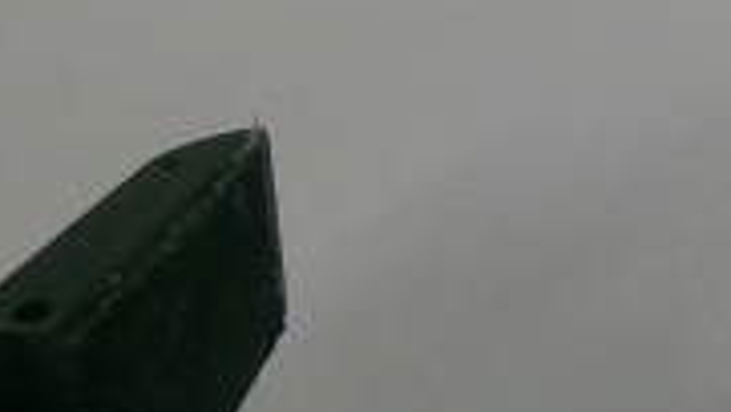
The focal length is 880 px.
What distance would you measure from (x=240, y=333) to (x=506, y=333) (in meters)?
0.087

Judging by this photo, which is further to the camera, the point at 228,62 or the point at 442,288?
the point at 228,62

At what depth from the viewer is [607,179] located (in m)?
0.181

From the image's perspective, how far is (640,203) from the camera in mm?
174

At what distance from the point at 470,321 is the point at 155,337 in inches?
4.10

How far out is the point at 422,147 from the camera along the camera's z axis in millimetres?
210

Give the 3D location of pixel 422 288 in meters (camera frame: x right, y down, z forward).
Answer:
(0.012, 0.017, 0.185)

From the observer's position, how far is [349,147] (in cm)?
22.0

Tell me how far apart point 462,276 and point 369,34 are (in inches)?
3.55

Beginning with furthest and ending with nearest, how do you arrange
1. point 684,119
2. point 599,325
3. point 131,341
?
point 684,119 > point 599,325 > point 131,341

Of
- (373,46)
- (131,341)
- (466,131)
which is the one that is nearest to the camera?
(131,341)

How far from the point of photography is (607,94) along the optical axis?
0.196 meters

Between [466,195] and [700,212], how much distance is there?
0.172 ft

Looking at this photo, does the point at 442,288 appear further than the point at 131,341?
Yes

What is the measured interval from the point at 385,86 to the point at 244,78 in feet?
0.152

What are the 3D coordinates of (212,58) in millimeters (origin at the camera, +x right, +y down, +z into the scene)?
(-43, -43, 267)

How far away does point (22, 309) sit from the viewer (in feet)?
0.235

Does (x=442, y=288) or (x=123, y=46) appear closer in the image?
(x=442, y=288)

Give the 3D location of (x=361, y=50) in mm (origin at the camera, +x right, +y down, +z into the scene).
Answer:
(-1, -42, 242)

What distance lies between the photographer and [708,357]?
14.9cm

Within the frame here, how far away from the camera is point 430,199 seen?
19.9cm

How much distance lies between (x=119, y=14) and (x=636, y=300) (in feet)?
0.681

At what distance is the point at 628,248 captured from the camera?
0.556 feet
